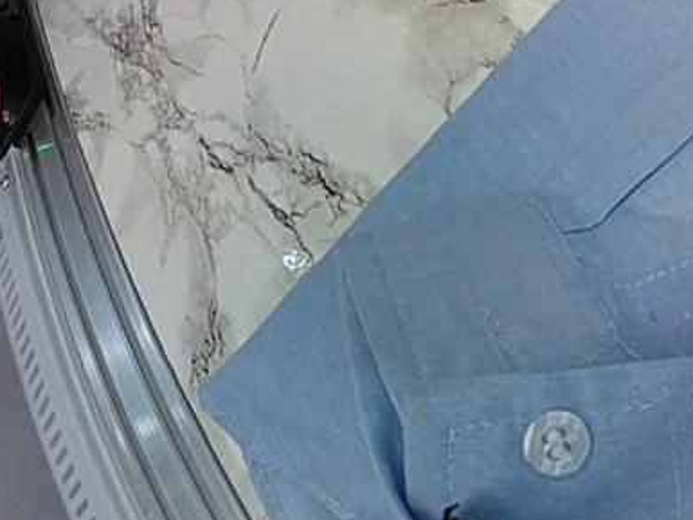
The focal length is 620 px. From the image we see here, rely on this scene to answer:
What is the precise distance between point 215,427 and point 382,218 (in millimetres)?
109

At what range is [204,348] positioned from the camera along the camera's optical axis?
0.242 meters

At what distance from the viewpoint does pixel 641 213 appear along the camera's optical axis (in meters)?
0.144

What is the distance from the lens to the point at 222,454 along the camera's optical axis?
9.11 inches

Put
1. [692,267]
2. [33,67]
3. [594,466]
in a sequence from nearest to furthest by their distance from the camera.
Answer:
[594,466] → [692,267] → [33,67]

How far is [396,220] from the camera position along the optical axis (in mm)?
187

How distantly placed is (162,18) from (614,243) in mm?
255

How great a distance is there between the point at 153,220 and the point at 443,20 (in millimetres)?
155

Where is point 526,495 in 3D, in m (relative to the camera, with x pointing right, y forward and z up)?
(0.032, 0.104, -0.043)

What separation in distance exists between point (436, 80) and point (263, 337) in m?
0.102

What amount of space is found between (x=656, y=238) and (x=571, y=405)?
0.059 metres

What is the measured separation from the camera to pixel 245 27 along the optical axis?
0.842 ft

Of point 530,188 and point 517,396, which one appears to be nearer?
point 517,396

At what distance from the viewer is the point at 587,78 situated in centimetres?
16.1

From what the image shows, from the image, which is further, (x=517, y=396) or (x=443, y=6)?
(x=443, y=6)

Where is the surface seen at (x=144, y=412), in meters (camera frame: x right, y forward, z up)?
(-0.091, 0.262, -0.068)

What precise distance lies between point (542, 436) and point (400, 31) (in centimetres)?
15.2

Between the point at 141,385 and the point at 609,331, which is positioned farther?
the point at 141,385

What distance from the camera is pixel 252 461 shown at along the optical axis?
0.675 feet

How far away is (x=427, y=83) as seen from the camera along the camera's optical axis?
19.7 cm

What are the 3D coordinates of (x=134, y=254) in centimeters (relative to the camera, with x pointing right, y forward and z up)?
(-9.9, 27.9, 0.2)

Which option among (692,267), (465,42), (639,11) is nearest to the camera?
(692,267)

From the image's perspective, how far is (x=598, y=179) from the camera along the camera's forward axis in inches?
6.04
